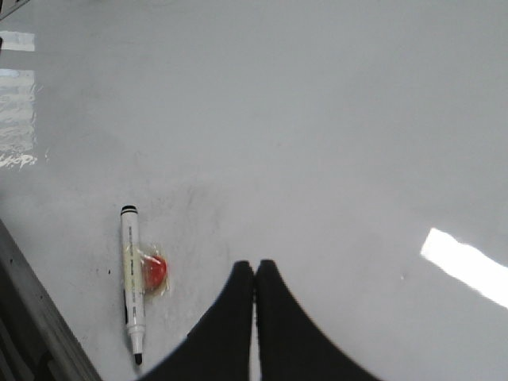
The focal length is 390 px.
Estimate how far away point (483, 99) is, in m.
0.336
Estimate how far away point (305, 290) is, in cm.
28.9
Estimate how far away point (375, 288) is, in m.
0.276
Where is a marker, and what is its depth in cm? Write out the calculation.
Position in the image: (132, 275)
Edge pixels: (128, 205), (137, 364)
Apparent span = sqrt((137 - 128)**2 + (364 - 205)**2) = 159 px
True span ~ 13.9 cm
Depth = focal length * true span / apparent span = 390 * 13.9 / 159 = 34.1 cm
